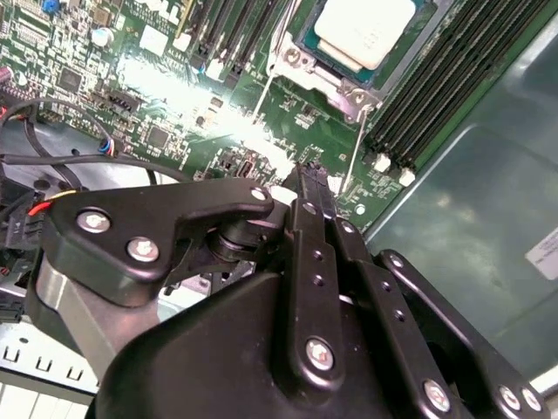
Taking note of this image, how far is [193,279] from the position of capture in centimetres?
18.7

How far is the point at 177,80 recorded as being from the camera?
8.08 inches

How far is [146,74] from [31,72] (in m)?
0.068

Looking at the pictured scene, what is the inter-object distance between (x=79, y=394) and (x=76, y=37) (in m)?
0.224

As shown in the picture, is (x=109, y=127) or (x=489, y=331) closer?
(x=489, y=331)

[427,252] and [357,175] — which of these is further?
[357,175]

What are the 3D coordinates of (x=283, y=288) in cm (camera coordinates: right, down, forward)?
(0.1, 2.0, 8.3)

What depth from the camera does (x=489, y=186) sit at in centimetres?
18.0

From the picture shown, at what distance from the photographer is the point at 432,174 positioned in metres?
0.228

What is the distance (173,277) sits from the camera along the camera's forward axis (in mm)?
96

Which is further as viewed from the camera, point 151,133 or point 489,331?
point 151,133

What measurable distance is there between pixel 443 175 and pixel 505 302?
95 millimetres

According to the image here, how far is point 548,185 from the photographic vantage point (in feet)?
0.494

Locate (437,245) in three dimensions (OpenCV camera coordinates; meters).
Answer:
(0.090, 0.022, 0.195)

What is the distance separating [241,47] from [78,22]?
3.59 inches

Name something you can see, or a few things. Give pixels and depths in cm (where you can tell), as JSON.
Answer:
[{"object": "thin wire lever", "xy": [357, 143]}, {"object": "cover", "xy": [344, 83], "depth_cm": 20.3}]

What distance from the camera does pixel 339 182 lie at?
0.794ft

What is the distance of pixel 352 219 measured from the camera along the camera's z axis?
258 mm
